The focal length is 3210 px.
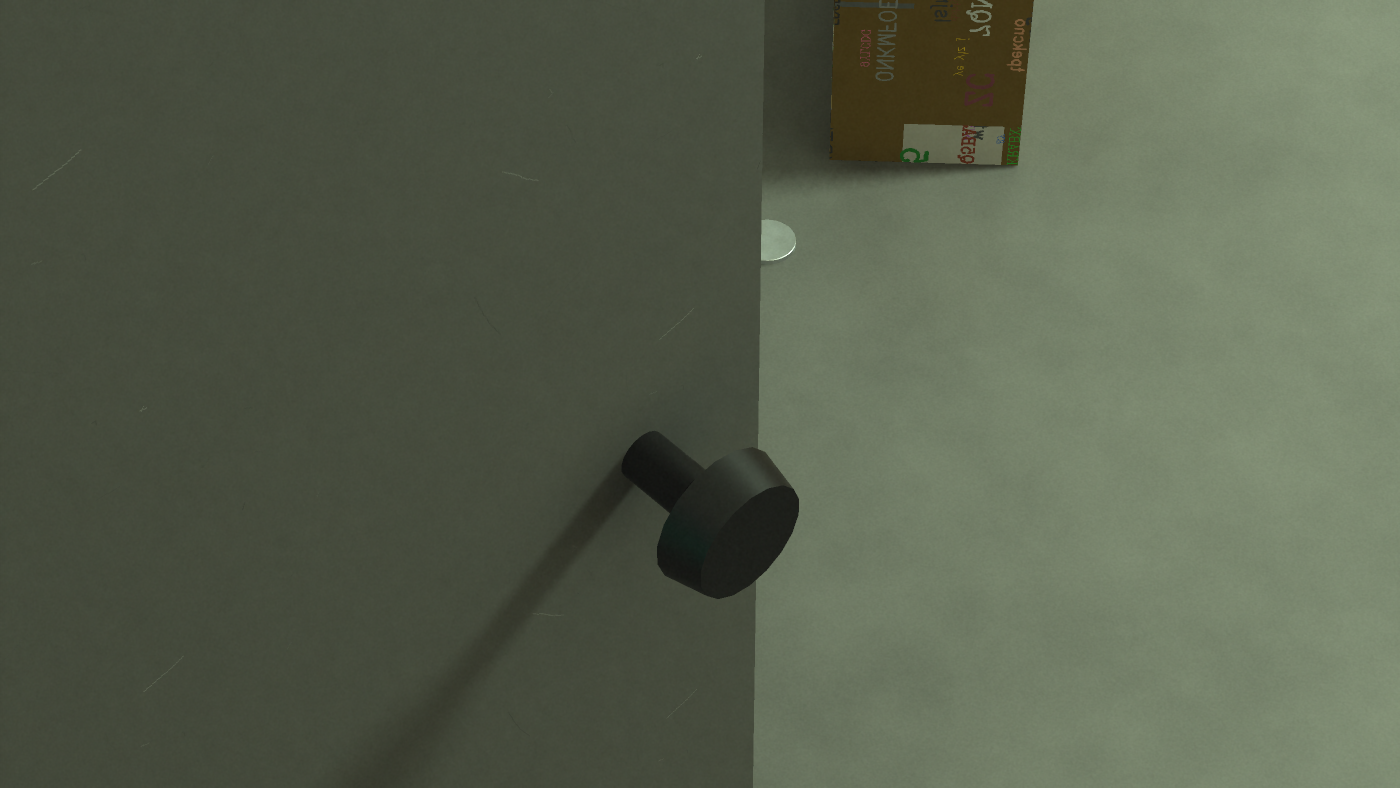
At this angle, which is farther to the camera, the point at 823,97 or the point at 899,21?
the point at 823,97

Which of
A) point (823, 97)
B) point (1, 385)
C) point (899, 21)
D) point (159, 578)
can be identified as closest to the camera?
point (1, 385)

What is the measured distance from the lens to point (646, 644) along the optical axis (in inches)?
24.21

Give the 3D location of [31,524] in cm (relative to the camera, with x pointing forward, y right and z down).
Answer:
(46.3, -9.6, 1.9)

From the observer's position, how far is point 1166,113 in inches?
41.12

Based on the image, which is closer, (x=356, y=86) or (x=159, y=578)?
(x=356, y=86)

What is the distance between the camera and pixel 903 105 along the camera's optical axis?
3.315 feet

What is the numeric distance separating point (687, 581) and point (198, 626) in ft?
0.305

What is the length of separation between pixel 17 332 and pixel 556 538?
0.498 feet

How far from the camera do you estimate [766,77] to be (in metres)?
1.057

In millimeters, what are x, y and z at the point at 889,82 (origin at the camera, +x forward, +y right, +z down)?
(1003, 59, -97)

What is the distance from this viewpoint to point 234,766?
0.536 meters

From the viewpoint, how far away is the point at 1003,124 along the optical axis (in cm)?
101.4

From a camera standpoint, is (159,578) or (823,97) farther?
(823,97)

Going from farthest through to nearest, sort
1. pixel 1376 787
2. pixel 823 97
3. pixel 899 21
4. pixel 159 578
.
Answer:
pixel 823 97, pixel 899 21, pixel 1376 787, pixel 159 578

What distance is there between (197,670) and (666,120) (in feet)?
0.381

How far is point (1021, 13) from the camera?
0.980 m

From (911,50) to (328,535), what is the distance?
508 mm

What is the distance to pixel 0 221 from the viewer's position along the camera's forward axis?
1.387 ft

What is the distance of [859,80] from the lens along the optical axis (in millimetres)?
1003

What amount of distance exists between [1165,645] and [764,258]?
0.186 meters

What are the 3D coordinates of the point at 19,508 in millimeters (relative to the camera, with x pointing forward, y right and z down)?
(459, -97, 16)

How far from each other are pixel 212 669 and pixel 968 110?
1.764ft
